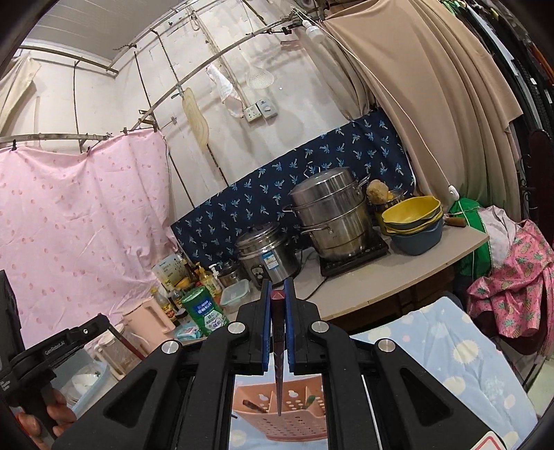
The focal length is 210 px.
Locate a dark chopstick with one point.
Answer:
(279,367)

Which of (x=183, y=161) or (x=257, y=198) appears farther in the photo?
(x=183, y=161)

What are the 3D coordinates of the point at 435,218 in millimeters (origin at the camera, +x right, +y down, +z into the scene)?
(505, -46, 556)

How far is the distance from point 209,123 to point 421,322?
1403 mm

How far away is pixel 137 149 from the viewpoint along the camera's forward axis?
1.022 metres

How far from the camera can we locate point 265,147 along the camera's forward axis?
116.3 centimetres

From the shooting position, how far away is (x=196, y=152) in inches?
48.02

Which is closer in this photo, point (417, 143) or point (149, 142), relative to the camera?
point (417, 143)

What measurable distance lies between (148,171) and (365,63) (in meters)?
1.339

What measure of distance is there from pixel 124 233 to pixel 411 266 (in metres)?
1.292

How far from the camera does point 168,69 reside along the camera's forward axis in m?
1.067

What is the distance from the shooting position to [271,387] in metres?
0.295

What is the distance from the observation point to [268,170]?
1.078 meters

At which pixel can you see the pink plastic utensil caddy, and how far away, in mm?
[297,412], 223 mm

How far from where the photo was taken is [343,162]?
1.020 metres

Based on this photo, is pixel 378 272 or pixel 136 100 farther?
pixel 136 100

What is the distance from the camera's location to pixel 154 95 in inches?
44.60

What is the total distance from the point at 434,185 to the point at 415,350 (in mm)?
840

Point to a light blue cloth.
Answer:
(460, 359)

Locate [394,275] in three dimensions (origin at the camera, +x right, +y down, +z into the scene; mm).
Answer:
(370, 137, 608)
